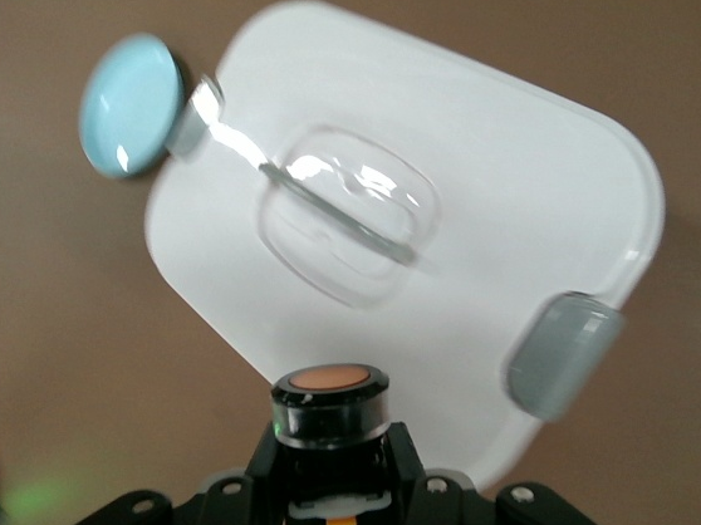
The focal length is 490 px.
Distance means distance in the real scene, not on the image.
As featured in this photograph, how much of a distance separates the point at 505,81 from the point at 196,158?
233 millimetres

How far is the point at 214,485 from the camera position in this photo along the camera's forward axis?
0.390 ft

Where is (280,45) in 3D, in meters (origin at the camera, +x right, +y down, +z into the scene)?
(-0.050, -0.157, 0.356)

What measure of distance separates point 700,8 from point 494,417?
0.360m

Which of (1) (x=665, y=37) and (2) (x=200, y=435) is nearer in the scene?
(1) (x=665, y=37)

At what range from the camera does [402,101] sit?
0.986ft

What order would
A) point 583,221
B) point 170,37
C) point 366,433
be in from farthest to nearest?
point 170,37 → point 583,221 → point 366,433

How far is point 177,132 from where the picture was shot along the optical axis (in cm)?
39.3

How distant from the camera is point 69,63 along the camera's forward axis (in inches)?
29.84

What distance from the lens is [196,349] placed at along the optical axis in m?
0.540

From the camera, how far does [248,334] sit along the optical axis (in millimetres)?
333

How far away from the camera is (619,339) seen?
35.6cm

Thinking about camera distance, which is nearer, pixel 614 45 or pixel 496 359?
pixel 496 359

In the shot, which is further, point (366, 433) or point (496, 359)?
point (496, 359)

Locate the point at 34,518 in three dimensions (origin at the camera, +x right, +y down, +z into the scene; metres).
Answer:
(-0.405, 0.328, 0.631)

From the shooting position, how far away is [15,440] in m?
0.675

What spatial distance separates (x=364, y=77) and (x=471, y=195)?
11.2 centimetres

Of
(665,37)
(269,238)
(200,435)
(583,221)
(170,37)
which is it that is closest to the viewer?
(583,221)

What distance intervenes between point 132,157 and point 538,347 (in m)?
0.564

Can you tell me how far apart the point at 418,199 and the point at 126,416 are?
1.569ft

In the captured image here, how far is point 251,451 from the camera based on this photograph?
489 millimetres

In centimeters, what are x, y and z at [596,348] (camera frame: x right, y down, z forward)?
(11.9, 4.2, 22.9)

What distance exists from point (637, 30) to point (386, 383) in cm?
39.6
